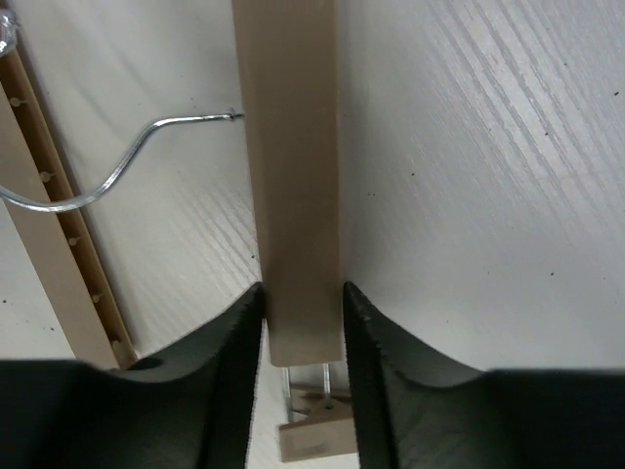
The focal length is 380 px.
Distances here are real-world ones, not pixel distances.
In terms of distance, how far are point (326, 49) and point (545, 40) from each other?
6.3 cm

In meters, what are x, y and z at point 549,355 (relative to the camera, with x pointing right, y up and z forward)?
(0.091, -0.045, 0.145)

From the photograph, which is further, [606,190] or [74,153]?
[74,153]

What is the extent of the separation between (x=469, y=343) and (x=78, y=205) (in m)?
0.16

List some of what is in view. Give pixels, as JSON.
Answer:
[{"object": "wooden bar hanger", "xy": [291, 176]}]

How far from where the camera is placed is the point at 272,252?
12.8 centimetres

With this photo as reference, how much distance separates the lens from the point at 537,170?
121 millimetres

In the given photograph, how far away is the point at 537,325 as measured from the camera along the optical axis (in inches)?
5.55

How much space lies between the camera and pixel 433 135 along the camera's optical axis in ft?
0.40

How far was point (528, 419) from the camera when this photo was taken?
0.104 ft

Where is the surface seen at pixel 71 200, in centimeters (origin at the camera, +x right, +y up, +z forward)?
(-9.6, 1.5, 15.2)

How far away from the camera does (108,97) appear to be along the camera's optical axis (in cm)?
14.0

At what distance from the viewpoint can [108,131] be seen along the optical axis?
0.476ft

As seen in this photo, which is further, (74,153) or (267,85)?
(74,153)

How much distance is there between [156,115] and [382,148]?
0.08 m

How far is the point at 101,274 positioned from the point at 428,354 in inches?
5.66

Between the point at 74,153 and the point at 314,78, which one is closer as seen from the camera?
the point at 314,78

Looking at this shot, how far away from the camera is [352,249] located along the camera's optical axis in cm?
14.4
